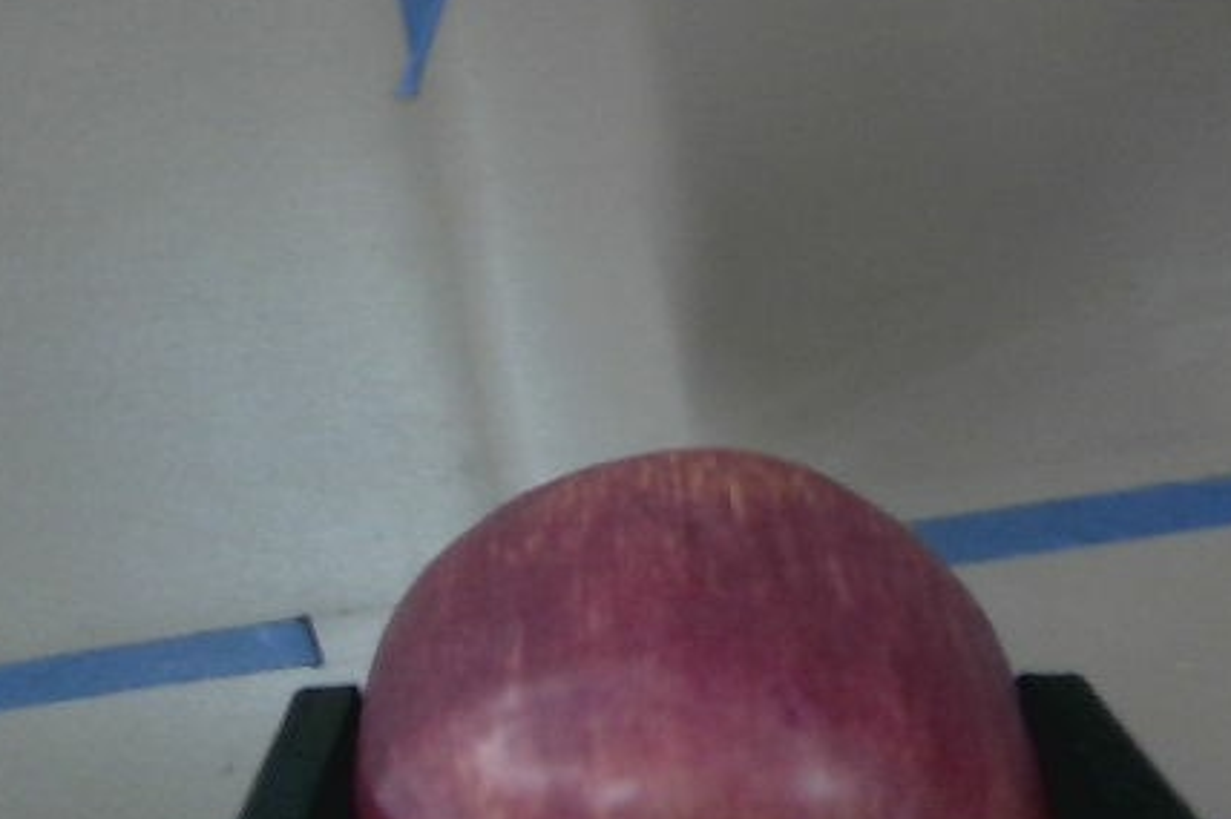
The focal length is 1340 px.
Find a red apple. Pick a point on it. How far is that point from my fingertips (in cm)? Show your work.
Where the fingertips would meet: at (682, 737), depth ≈ 16.0 cm
Red apple: at (688, 702), depth ≈ 13.6 cm
Ahead = object depth − fingertip depth = 13.6 − 16.0 = -2.4 cm
Right of the fingertips ≈ -0.1 cm
Down from the fingertips ≈ -1.2 cm
Straight-line distance = √(ahead² + right² + down²) = √((-2.4)² + (-0.1)² + (-1.2)²) = 2.7 cm
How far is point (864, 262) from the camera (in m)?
0.24
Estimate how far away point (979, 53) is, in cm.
23.4
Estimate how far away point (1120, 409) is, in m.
0.24
